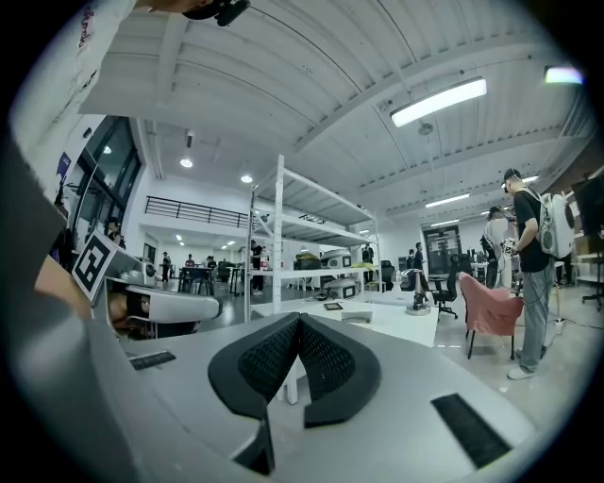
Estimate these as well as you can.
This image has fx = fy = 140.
The spot at [211, 224] lies at roughly 5.78 m from the camera.
Comparing the spot at [218, 198] with the spot at [404, 336], the nearer to the camera is the spot at [404, 336].
The vector from the spot at [275, 262] to the spot at [218, 128] has a length of 2.15 m.
Of the spot at [218, 128] and the spot at [275, 262], the more remote from the camera is the spot at [218, 128].
